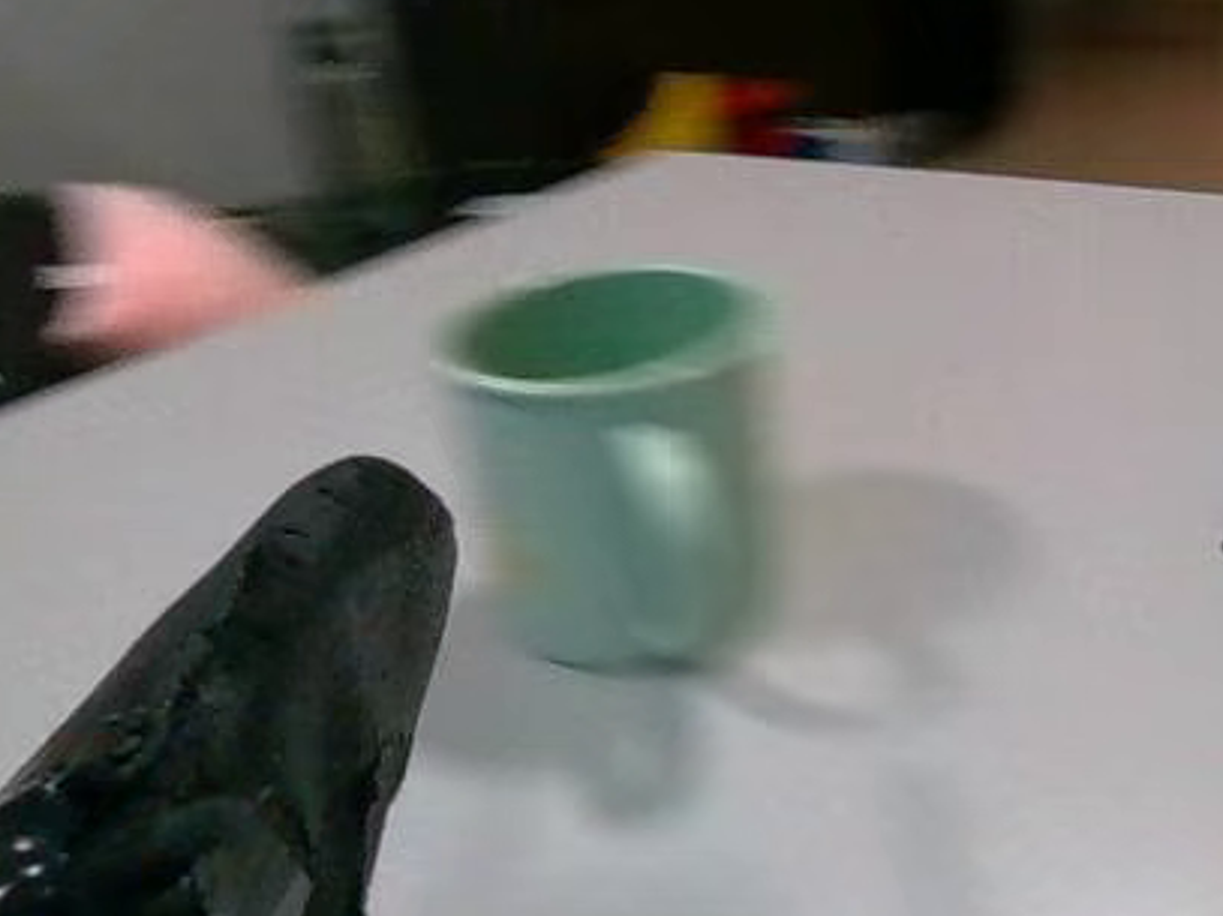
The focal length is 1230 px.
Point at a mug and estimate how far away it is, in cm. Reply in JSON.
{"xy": [611, 458], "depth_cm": 27.1}
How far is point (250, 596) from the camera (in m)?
0.073
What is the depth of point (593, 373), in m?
0.335
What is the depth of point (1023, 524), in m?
0.362
